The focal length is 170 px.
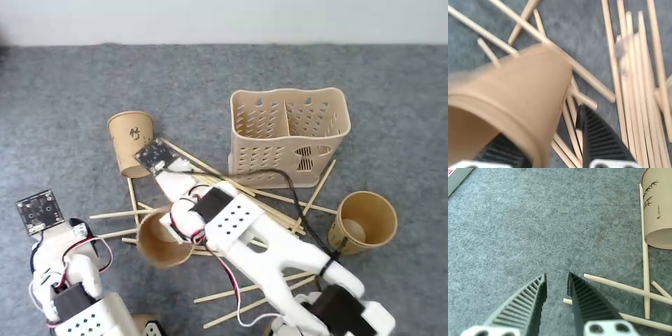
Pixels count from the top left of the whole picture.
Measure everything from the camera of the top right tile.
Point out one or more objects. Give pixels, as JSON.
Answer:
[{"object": "tipped cup", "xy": [511, 101]}]

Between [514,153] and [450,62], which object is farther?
[450,62]

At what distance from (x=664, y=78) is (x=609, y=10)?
87 millimetres

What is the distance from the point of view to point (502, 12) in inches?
6.92

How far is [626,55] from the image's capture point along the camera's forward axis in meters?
0.172

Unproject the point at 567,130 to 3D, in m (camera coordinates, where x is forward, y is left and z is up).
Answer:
(0.184, -0.008, -0.049)

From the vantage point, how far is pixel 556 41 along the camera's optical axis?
17.7cm

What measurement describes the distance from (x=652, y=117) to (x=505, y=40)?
0.168 metres

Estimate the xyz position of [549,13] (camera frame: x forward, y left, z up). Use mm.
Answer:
(175, 11, 72)

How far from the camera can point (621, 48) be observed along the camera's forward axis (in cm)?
17.2

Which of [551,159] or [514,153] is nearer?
[514,153]

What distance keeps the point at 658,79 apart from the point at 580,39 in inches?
3.47

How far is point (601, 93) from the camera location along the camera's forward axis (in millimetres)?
180

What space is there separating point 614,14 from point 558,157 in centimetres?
16.0

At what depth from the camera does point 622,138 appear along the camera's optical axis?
0.599ft

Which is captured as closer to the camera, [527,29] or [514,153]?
[514,153]

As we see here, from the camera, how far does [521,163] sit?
0.078 m

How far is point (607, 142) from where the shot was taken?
0.093 metres
